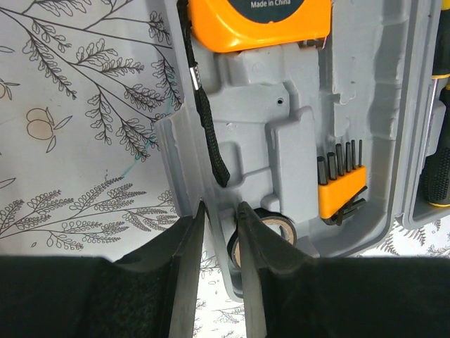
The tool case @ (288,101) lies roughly 65 millimeters from the fingertips.
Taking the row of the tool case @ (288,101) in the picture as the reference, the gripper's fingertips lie below it.
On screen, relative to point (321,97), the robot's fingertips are lower.
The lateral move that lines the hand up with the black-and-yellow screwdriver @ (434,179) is 147 millimeters to the right.
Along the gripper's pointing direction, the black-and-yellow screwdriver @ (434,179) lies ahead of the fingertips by 34 millimeters.
